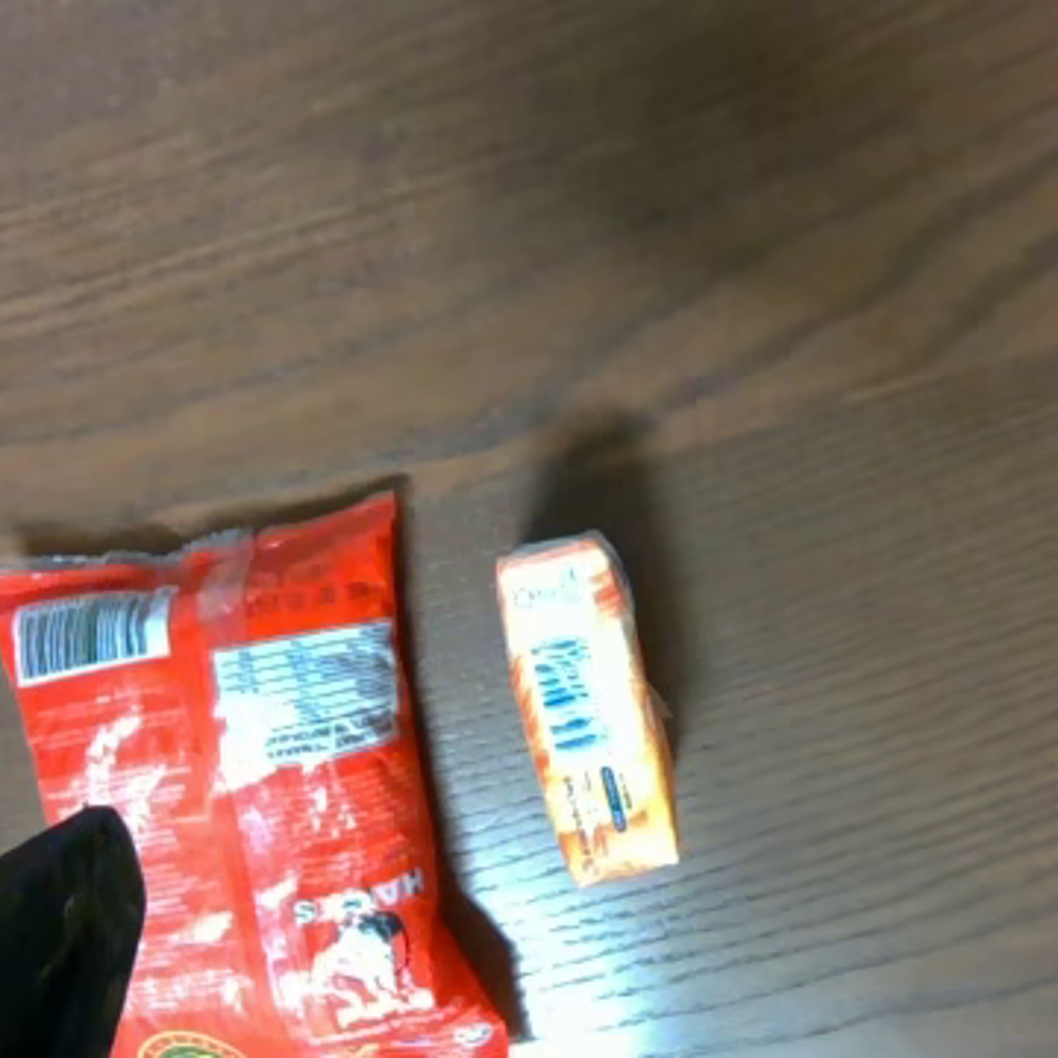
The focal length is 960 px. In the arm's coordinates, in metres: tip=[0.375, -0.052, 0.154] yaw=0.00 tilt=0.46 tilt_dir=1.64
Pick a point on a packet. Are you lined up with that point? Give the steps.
Packet: at (580, 686)
Where the gripper would land: (614, 701)
Gap right in the image ≈ -0.007 m
Gap up in the image ≈ 0.003 m
Image right, in the arm's axes = (cos(yaw), sin(yaw)) = (cos(0.00), sin(0.00)) = (1.000, 0.000)
Image up, in the arm's axes = (-sin(yaw), cos(yaw)) = (0.000, 1.000)
Move = gap right × image right + gap up × image up = -0.007 × (1.000, 0.000) + 0.003 × (0.000, 1.000) = (-0.007, 0.003) m
Goal = tip + move = (0.375, -0.052) + (-0.007, 0.003) = (0.368, -0.049) m
Length of the move = √((-0.007)² + 0.003²) = 0.008 m
Lined up (within 0.02 m)? 0.008 < 0.02, so yes
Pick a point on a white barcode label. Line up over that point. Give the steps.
White barcode label: at (83, 633)
Where the gripper would land: (614, 701)
Gap right in the image ≈ -0.132 m
Gap up in the image ≈ 0.011 m
Image right, in the arm's axes = (cos(yaw), sin(yaw)) = (cos(0.00), sin(0.00)) = (1.000, 0.000)
Image up, in the arm's axes = (-sin(yaw), cos(yaw)) = (0.000, 1.000)
Move = gap right × image right + gap up × image up = -0.132 × (1.000, 0.000) + 0.011 × (0.000, 1.000) = (-0.132, 0.011) m
Goal = tip + move = (0.375, -0.052) + (-0.132, 0.011) = (0.243, -0.041) m
Length of the move = √((-0.132)² + 0.011²) = 0.132 m
Lined up before moving (within 0.02 m)? 0.132 ≥ 0.02, so no
